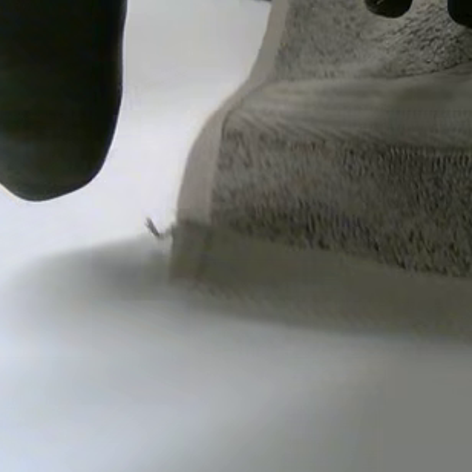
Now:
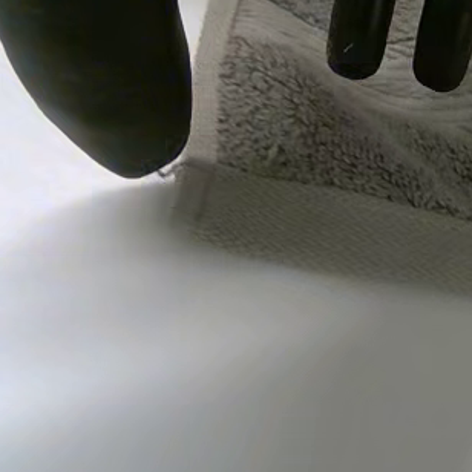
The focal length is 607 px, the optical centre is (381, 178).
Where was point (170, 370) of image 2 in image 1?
out of view
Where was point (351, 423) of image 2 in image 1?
out of view
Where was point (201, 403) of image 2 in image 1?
out of view
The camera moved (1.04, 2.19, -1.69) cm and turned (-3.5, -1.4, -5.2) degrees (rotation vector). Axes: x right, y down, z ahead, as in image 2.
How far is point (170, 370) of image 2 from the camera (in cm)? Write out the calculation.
Match in image 1: out of view, so can't triangulate
Depth ≈ 10.7 cm
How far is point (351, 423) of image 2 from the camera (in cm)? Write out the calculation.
Match in image 1: out of view, so can't triangulate
Depth ≈ 11.1 cm
